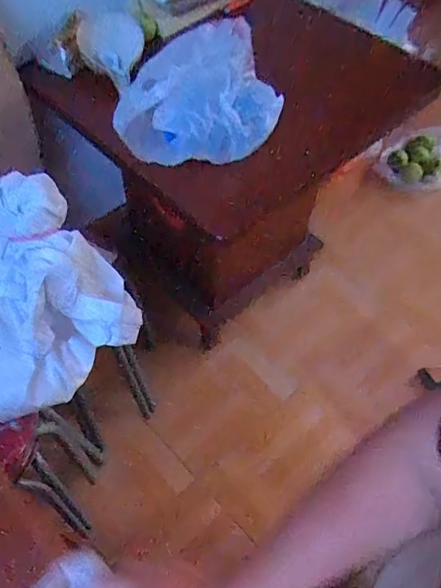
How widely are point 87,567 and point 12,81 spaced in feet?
3.227

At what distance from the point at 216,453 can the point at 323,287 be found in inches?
23.16

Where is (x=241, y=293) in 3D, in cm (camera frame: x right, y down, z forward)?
(5.6, 0.6, 138.8)

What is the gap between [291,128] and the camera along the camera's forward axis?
91.9 cm

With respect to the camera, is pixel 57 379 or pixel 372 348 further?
pixel 372 348

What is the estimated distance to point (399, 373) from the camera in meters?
1.498

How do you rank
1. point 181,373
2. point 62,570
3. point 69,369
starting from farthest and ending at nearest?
point 181,373
point 69,369
point 62,570

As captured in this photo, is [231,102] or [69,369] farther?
[231,102]

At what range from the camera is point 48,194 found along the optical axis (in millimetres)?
693

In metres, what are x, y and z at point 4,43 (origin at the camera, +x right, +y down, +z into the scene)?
(-0.421, -0.476, 0.980)

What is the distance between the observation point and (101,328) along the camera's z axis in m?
0.672

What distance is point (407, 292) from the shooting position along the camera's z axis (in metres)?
1.526

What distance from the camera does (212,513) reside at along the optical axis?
1241mm

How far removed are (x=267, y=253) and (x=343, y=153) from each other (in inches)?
12.67

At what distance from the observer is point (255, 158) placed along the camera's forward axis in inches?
37.21

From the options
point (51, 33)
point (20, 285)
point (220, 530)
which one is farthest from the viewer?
point (220, 530)

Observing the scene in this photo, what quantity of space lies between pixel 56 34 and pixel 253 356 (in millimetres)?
936

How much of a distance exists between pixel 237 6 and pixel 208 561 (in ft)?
4.313

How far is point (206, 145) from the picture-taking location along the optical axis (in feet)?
2.822

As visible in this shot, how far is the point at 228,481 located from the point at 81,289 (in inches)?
32.60

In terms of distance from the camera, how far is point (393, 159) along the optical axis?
1544 millimetres

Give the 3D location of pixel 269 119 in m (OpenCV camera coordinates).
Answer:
(0.078, -0.286, 0.876)
